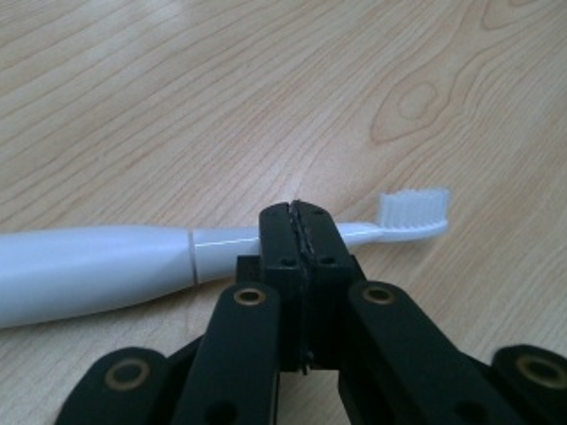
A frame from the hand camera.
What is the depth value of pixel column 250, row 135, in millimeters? 145mm or so.
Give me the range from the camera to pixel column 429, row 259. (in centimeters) Roughly 13.7cm.
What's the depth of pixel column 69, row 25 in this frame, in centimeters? Estimated at 15.2cm.
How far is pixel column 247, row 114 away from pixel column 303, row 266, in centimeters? Close to 8.6cm.
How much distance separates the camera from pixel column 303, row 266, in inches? About 3.2in.
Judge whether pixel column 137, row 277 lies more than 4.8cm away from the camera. Yes.
